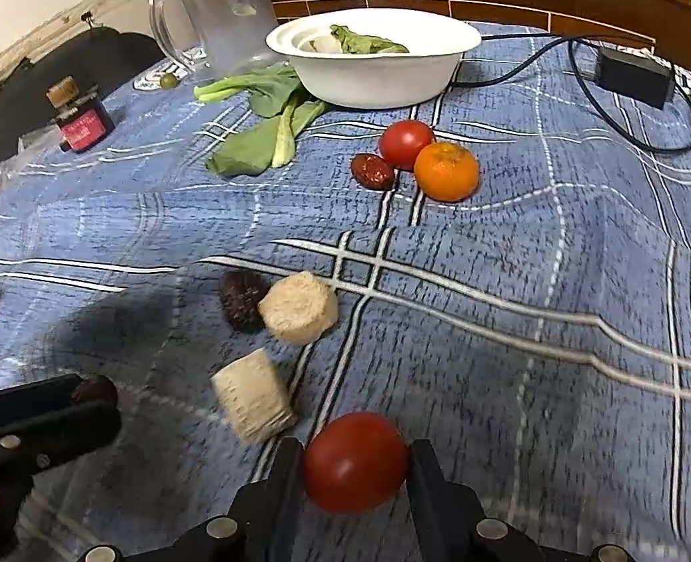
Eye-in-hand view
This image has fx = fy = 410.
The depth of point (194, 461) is 0.138m.
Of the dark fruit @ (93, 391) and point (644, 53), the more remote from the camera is point (644, 53).
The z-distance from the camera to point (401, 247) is 0.177m.
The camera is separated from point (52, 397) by 0.128m.
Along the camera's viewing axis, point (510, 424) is 0.125m out.
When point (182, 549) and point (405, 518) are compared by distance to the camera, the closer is point (182, 549).
